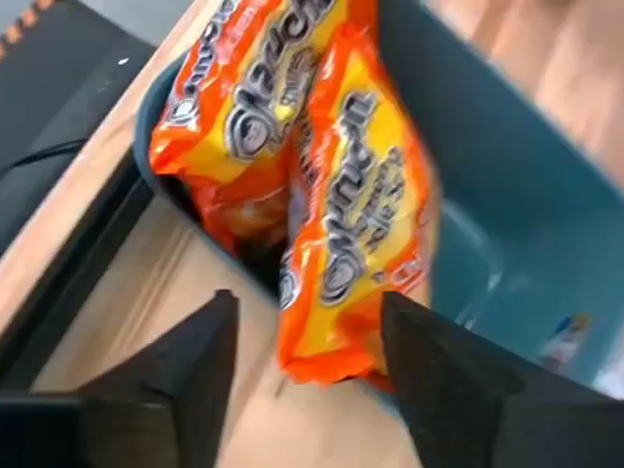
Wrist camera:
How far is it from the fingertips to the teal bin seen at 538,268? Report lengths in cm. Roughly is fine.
18

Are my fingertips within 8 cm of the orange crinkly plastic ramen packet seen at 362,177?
yes

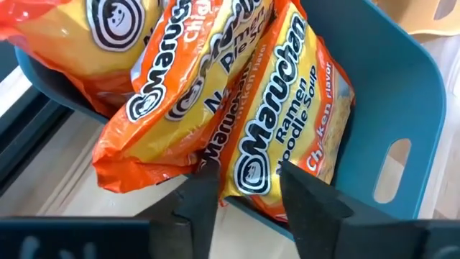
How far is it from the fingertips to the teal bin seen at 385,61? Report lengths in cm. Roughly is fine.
14

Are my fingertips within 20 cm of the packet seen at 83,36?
yes

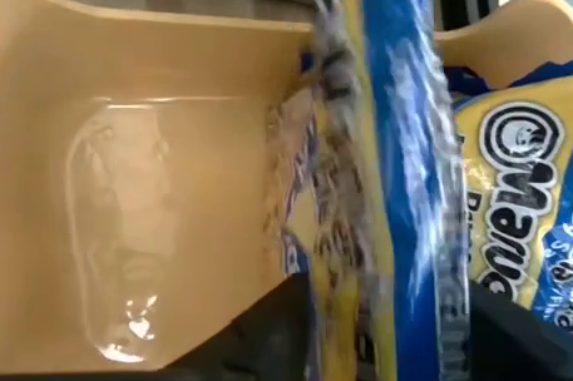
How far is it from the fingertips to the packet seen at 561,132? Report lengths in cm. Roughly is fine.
6

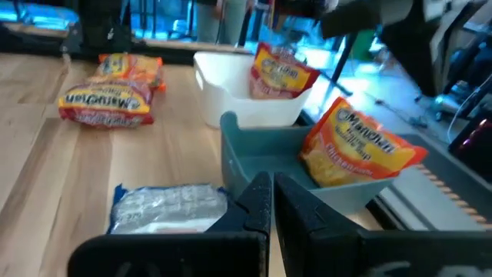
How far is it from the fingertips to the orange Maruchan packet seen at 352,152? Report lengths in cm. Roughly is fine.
24

